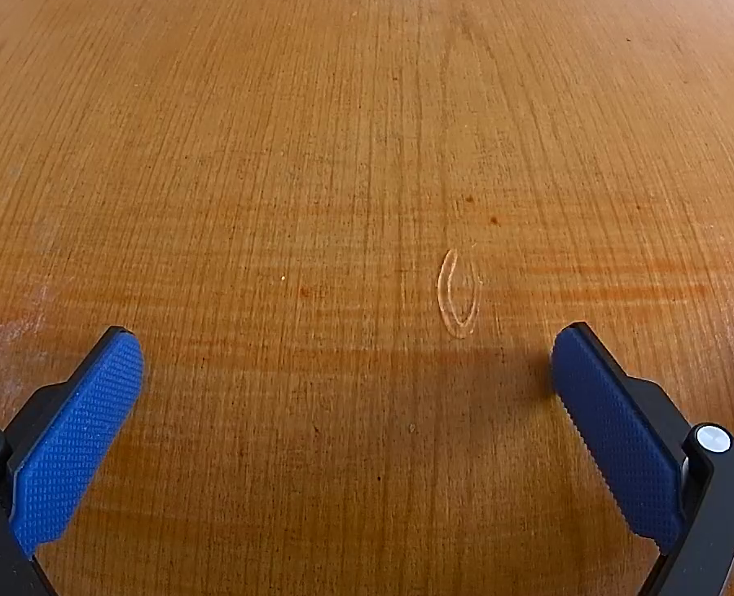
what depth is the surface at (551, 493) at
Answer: The surface at (551, 493) is at a depth of 101 millimetres.
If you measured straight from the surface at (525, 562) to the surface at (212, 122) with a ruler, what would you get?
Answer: The distance of the surface at (525, 562) from the surface at (212, 122) is about 146 millimetres.
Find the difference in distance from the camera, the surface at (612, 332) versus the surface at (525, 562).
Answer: The depth offset of the surface at (612, 332) relative to the surface at (525, 562) is 23 millimetres.
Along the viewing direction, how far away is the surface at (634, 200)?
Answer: The distance between the lens and the surface at (634, 200) is 135 millimetres.
